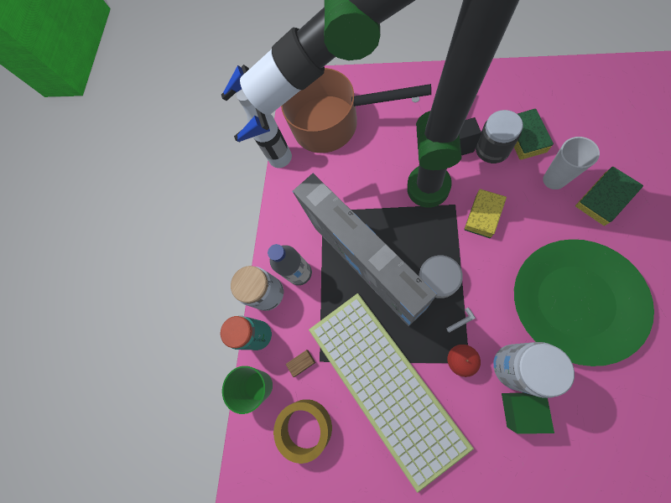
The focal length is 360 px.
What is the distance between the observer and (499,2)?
1.176ft

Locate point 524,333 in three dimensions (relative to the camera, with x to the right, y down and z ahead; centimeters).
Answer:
(37.2, 16.1, 71.2)

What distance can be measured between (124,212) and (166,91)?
757 millimetres

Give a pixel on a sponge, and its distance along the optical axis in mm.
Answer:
[485, 213], 755 mm

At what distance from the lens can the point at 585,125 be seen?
809mm

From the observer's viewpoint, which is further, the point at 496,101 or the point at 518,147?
the point at 496,101

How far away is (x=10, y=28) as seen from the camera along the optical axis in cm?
177.5

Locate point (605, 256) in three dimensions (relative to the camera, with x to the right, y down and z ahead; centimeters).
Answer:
(53.1, 0.9, 71.1)

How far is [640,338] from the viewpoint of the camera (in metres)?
0.660

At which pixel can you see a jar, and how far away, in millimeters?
(534, 369), 558 millimeters

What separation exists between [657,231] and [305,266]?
71.1cm

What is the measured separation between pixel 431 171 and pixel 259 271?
383 mm

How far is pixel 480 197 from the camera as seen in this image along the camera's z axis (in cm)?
76.6

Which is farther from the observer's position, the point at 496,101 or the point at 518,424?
the point at 496,101

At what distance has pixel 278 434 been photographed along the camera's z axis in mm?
684

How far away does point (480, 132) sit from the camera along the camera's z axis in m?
0.758

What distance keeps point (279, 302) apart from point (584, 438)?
62.8 centimetres

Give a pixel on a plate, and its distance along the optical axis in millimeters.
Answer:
(584, 302), 707 millimeters

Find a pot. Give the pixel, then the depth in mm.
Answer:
[331,108], 918 mm

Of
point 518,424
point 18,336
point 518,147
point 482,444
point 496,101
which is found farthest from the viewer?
point 18,336

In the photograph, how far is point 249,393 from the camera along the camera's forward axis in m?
0.756
